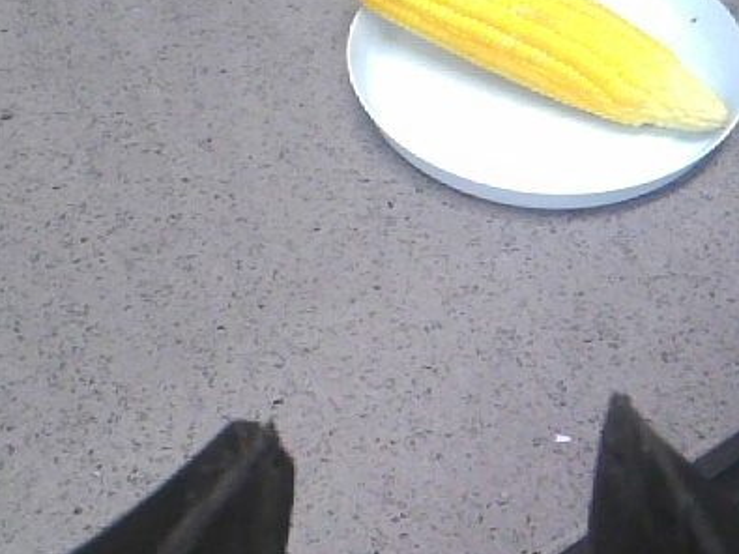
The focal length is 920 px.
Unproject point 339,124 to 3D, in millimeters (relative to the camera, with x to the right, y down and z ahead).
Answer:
(-13, -70, 421)

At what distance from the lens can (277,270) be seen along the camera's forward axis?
0.371 metres

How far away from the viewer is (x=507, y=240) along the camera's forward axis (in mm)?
374

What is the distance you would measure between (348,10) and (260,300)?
0.615ft

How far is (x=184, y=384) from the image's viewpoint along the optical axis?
1.119ft

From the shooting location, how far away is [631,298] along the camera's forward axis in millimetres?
352

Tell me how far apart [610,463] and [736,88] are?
0.334m

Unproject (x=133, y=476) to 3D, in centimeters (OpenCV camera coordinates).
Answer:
(-7.9, 6.7, 32.0)

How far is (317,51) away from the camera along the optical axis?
45.5 centimetres

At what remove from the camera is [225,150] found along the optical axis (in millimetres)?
415

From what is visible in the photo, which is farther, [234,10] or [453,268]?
[234,10]

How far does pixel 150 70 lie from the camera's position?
0.452 meters

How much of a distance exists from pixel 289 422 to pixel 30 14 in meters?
0.280

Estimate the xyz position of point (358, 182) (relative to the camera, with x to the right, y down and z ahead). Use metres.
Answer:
(-0.005, -0.041, 0.398)

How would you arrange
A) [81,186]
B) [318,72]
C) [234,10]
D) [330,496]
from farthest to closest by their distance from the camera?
1. [234,10]
2. [318,72]
3. [81,186]
4. [330,496]

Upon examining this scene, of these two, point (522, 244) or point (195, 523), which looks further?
point (522, 244)

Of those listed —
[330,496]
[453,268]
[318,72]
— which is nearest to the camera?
[330,496]

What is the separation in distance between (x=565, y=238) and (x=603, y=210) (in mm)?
23

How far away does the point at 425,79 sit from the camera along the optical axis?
430 millimetres

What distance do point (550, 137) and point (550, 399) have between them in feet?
0.431

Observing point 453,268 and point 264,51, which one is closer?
point 453,268

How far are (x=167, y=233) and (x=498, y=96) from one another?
161 millimetres

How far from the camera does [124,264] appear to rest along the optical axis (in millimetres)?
377
